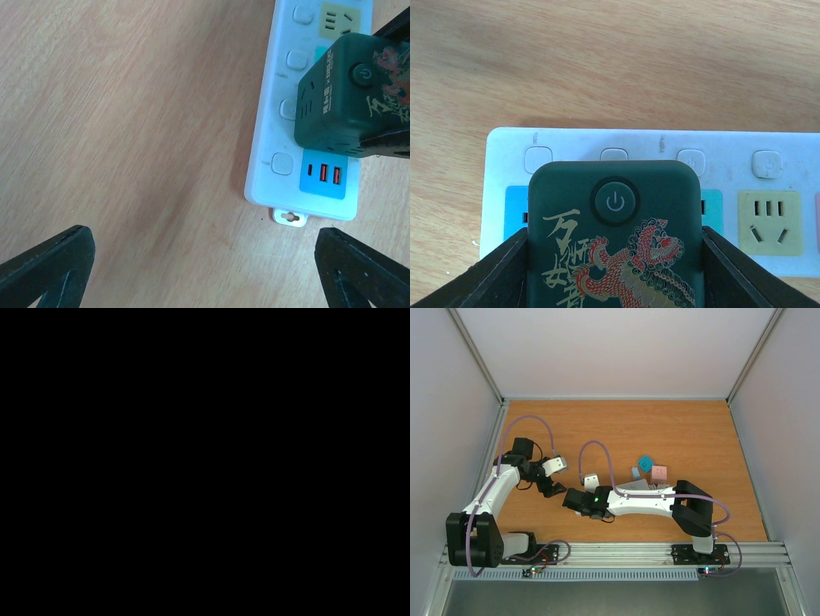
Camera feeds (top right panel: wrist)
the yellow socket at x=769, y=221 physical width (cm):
3.4
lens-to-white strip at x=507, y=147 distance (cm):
13.9
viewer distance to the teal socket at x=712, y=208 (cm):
13.4
